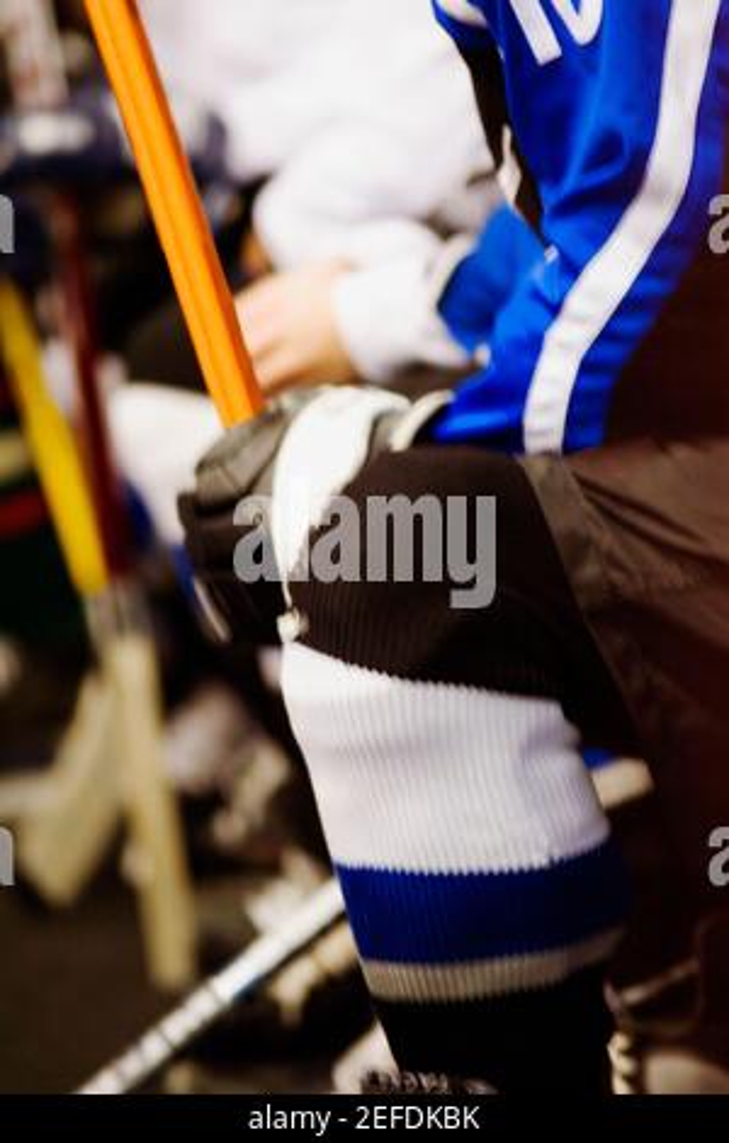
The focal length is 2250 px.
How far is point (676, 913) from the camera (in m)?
1.611
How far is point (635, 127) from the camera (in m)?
1.313
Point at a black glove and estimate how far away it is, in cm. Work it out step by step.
Pixel: (273, 475)
Edges: (200, 594), (368, 390)
Apparent size = sqrt((368 - 200)^2 + (594 - 390)^2) = 264 px
Real size ≈ 17.1 cm
Distance from the camera = focal length * real size / apparent size = 2250 * 17.1 / 264 = 145.7 cm
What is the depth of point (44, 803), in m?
2.283
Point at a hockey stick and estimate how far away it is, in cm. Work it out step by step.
Pixel: (219, 995)
Edges: (78, 1093), (341, 896)
Apparent size = sqrt((341 - 78)^2 + (1093 - 896)^2) = 329 px
Real size ≈ 24.5 cm
Distance from the camera = focal length * real size / apparent size = 2250 * 24.5 / 329 = 167.6 cm
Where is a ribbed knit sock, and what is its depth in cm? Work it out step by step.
Pixel: (465, 869)
Edges: (377, 674), (567, 1088)
Apparent size = sqrt((567 - 377)^2 + (1088 - 674)^2) = 456 px
Real size ≈ 27.3 cm
Distance from the camera = focal length * real size / apparent size = 2250 * 27.3 / 456 = 134.7 cm
